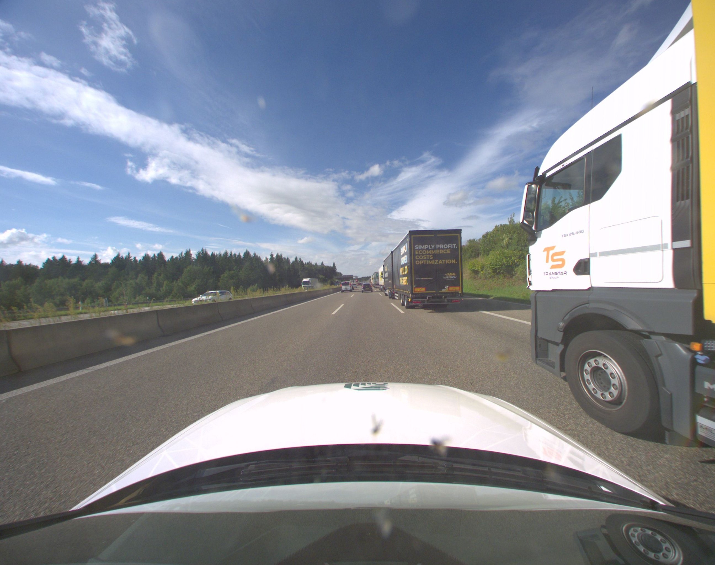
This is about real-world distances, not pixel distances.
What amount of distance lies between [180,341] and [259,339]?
226cm

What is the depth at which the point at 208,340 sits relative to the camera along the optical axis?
304 inches

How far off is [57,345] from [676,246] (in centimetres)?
1000

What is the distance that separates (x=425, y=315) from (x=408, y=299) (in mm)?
2770

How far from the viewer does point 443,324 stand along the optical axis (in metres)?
9.56

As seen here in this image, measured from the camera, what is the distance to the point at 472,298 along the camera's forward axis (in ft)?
70.2

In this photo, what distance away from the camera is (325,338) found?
7.58 meters

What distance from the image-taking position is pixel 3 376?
4.78m

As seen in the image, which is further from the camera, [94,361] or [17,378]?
[94,361]

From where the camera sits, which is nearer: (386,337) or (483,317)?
(386,337)

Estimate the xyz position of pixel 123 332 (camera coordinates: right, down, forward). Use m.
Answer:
(-6.58, 1.39, 7.37)

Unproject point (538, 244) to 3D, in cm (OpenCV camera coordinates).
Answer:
(254, -53, 385)

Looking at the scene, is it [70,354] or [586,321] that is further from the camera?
[70,354]

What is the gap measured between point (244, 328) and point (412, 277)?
7.72m

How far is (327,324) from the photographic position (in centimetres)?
1028

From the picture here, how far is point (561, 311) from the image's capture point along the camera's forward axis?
11.1 ft

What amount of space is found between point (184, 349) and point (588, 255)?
812 cm

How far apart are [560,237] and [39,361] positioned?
9.46 meters

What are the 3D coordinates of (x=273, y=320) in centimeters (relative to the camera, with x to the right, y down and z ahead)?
(-395, 173, 1192)

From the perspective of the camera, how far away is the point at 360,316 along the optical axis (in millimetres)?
12293

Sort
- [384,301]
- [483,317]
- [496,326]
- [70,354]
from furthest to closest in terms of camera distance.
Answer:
[384,301]
[483,317]
[496,326]
[70,354]

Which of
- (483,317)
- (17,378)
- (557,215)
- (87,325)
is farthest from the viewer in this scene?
(483,317)

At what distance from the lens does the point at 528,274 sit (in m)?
4.21
